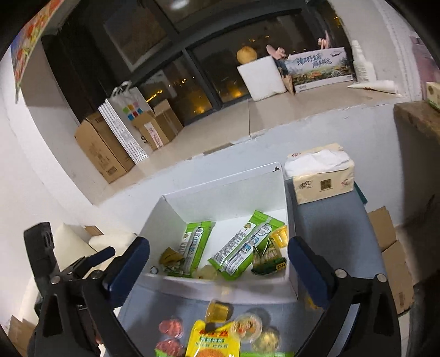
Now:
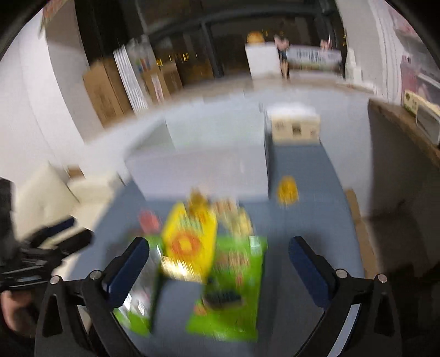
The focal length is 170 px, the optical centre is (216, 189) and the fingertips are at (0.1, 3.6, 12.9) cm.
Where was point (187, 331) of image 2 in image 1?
out of view
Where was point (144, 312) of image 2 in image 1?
out of view
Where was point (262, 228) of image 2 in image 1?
[289, 336]
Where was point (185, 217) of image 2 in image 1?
[206, 336]
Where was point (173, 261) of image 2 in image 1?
out of view
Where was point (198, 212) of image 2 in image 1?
[220, 330]
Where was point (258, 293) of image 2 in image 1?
out of view
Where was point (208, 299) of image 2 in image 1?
out of view
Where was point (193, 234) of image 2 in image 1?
[216, 349]
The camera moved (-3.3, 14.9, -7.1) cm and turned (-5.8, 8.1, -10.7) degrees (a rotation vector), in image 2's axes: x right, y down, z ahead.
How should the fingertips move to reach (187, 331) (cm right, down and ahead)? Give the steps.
Same point in image 1: out of view, so can't triangulate
Depth ≈ 16.4 cm
Right of the camera ≈ -3.9 cm
Down from the camera ≈ 18.7 cm
Offset = (right, down, depth) - fingertips = (-3.9, 18.7, 16.4) - (0.1, 3.6, 12.9) = (-4.0, 15.1, 3.5) cm
If I closed now, would that point be between the fingertips? no
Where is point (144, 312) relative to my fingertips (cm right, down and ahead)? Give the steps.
Same point in image 1: out of view, so can't triangulate
Depth ≈ 17.5 cm
Right of the camera ≈ -10.2 cm
Down from the camera ≈ 17.2 cm
Offset = (right, down, depth) - fingertips = (-10.2, 17.2, 17.5) - (0.1, 3.6, 12.9) = (-10.3, 13.6, 4.6) cm
If I closed now, would that point be between the fingertips? no
